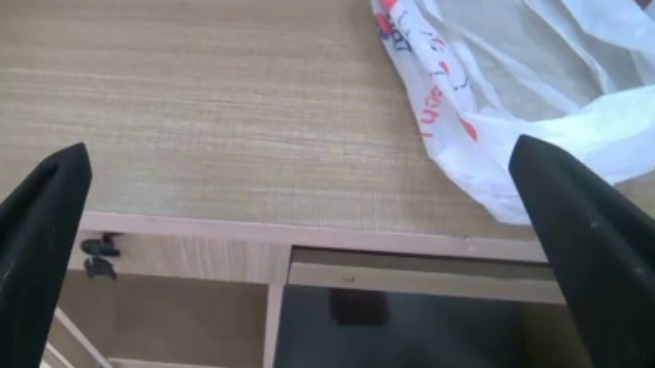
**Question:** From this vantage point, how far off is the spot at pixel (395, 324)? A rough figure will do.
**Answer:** approx. 109 centimeters

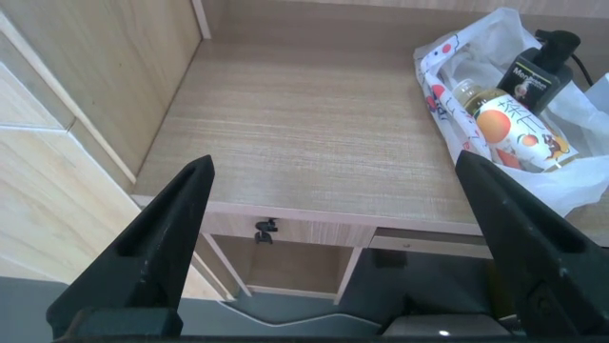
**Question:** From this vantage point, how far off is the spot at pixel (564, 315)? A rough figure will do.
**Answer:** approx. 8 centimeters

